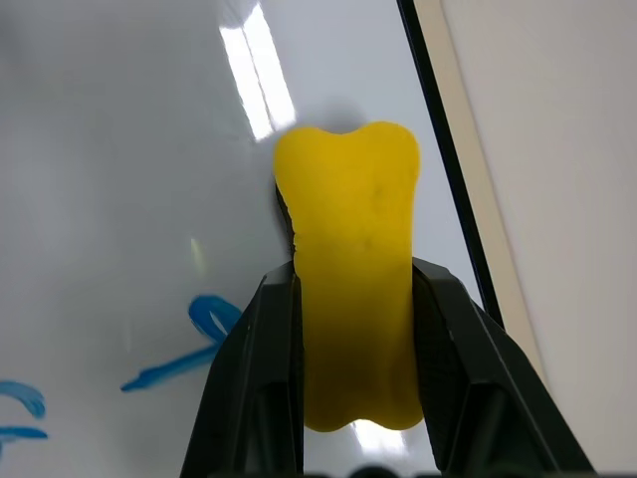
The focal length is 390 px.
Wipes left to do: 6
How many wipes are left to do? There are 6 wipes left to do.
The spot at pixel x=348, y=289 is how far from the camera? 8.5 centimeters
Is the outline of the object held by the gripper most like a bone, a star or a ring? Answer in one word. Bone
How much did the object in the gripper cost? I can't tell what it cost from a photo.
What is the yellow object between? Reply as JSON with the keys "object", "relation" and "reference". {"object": "yellow object", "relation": "between", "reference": "black gripper fingers"}
